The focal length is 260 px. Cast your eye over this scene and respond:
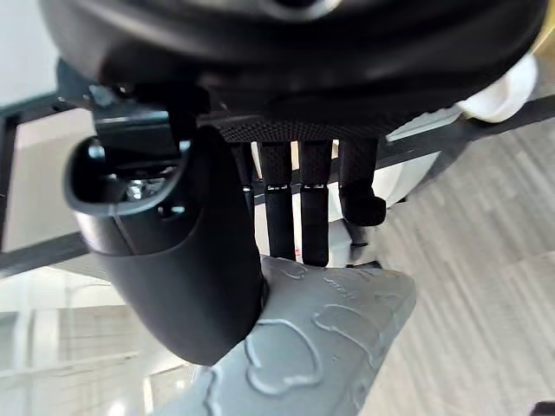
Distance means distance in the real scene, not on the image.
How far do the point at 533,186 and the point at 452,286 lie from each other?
62.3cm

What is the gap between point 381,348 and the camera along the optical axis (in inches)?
3.43

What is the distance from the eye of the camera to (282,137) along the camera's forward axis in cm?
8.4

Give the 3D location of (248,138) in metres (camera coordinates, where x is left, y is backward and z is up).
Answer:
(0.012, -0.084, 0.024)

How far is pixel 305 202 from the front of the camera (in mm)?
135

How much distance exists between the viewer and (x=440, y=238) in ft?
3.88

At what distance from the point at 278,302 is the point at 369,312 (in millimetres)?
34

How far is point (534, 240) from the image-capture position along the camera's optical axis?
0.77m

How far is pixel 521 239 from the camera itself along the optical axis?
81.0 cm

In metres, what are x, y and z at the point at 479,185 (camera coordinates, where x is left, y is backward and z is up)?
(-0.679, -0.909, 0.089)

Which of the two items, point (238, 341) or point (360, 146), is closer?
point (238, 341)

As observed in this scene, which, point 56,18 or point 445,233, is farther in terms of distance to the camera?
point 445,233

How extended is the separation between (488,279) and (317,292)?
1.18 metres

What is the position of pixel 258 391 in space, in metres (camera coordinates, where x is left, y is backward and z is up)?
(0.007, -0.066, -0.046)

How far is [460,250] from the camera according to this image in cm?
108.0

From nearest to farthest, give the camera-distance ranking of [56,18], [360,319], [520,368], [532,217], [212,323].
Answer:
[56,18]
[212,323]
[360,319]
[532,217]
[520,368]

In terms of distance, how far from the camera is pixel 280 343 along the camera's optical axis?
0.251ft

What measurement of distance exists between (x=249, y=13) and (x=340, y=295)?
8.9cm

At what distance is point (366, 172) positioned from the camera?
4.87 inches

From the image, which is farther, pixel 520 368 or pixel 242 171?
pixel 520 368

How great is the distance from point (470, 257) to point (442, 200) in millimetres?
250

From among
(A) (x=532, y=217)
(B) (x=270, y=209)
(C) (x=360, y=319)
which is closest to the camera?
(C) (x=360, y=319)
